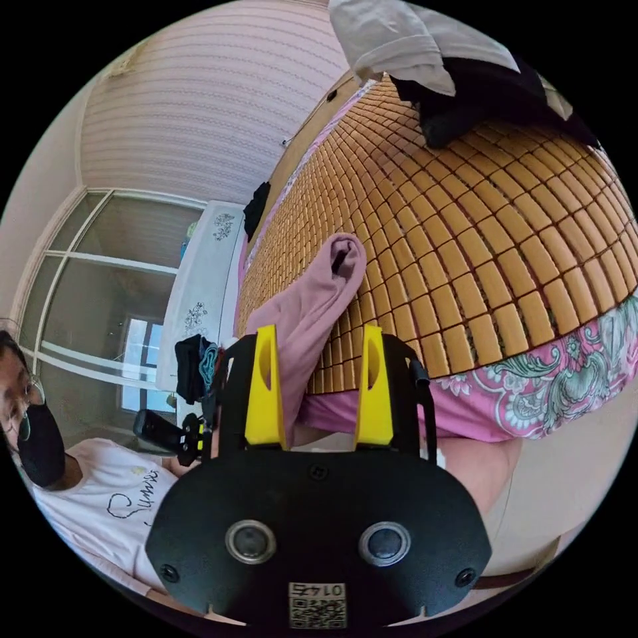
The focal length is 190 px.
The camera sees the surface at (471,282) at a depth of 5.3 inches.
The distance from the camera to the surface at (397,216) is 8.5 inches.
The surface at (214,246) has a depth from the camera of 58.8 inches.
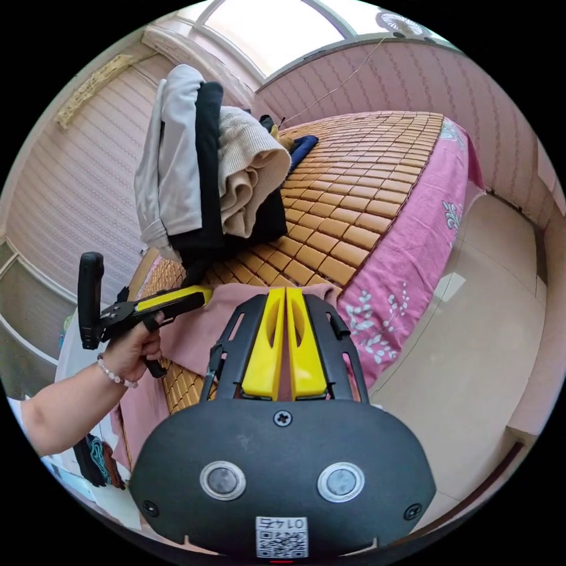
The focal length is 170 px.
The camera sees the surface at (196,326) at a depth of 10.2 inches.
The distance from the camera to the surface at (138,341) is 7.0 inches.
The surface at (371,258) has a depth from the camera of 6.5 inches.
